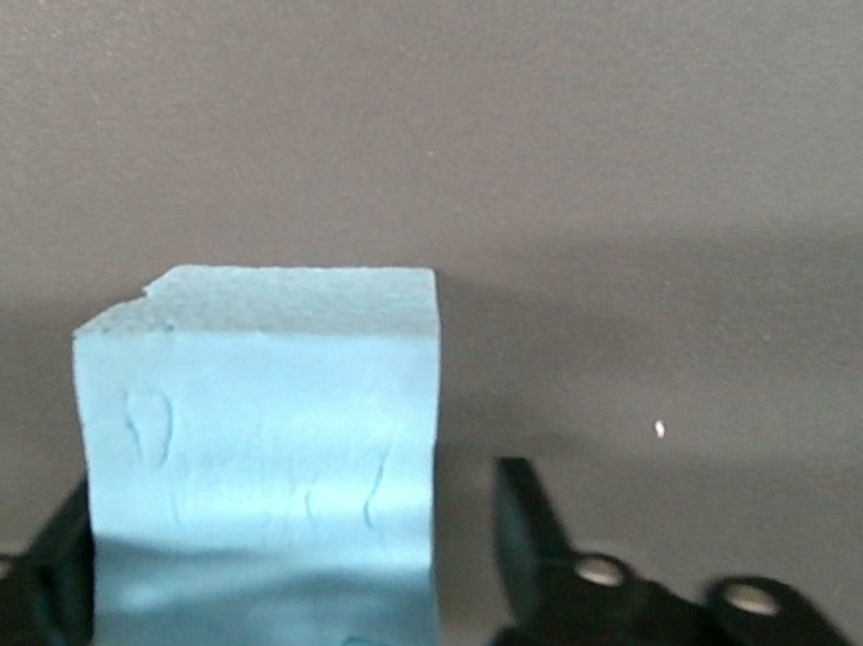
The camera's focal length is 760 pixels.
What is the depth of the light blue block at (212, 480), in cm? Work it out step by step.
Real span ≈ 5.3 cm
Endpoints: (91, 481), (433, 479)
Span in pixels = sqrt((433 - 91)^2 + (481 - 479)^2) = 342 px
Depth = focal length * real span / span in pixels = 760 * 5.3 / 342 = 11.8 cm
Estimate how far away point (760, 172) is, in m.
0.165
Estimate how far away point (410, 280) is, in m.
0.166
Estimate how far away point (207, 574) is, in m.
0.118
